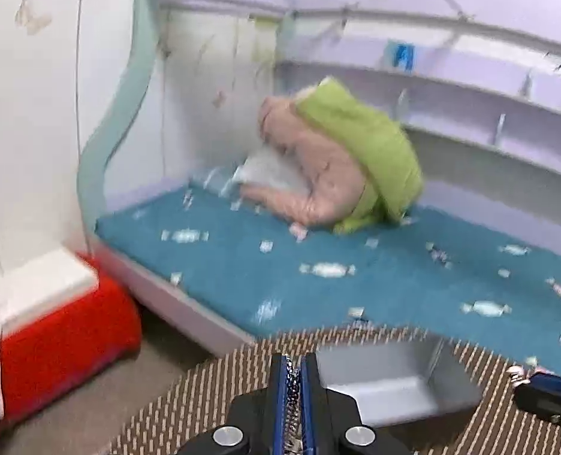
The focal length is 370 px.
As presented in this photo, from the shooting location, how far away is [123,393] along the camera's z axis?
3.612ft

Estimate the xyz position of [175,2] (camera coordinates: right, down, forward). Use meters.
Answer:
(-0.432, -0.947, 1.273)

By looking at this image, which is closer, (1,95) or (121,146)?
(1,95)

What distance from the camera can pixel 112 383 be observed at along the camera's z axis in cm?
112.8

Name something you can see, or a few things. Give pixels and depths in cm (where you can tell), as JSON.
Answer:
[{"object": "silver chain", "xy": [292, 413]}, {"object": "grey box", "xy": [388, 384], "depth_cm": 35.9}]

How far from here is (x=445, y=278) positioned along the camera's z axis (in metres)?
1.10

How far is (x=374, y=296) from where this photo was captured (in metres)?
1.00

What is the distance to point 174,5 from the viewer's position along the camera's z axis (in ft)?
4.20

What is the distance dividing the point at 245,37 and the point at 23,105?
3.631ft

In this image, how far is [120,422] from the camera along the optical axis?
3.239 ft

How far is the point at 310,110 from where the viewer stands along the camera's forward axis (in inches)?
52.64

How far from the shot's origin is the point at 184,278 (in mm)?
1034

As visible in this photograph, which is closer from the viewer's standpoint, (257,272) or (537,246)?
(257,272)

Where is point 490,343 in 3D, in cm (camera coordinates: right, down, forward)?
(54.8, 29.0, 80.8)

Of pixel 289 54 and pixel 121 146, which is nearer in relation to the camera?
pixel 121 146

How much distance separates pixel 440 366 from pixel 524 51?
5.020 ft

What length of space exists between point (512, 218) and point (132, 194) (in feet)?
5.47

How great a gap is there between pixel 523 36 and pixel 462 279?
1110 millimetres
